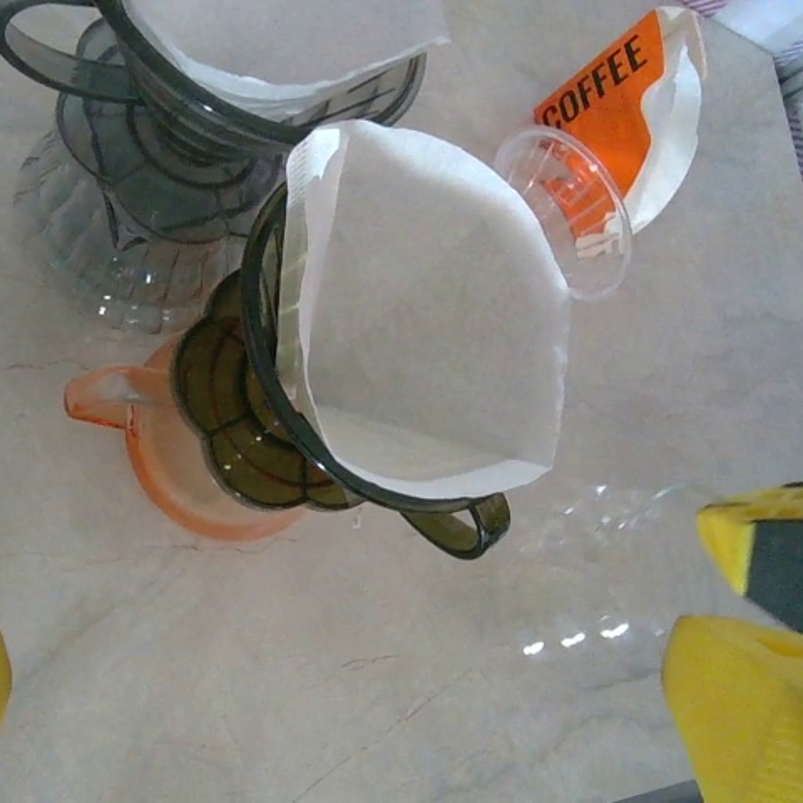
Relative to the orange cup, is the camera's pointing error a rightward one?
Answer:
Yes.
If someone accidentally deleted half the image and the orange cup survived, which half went, right or left?
Answer:
Right.
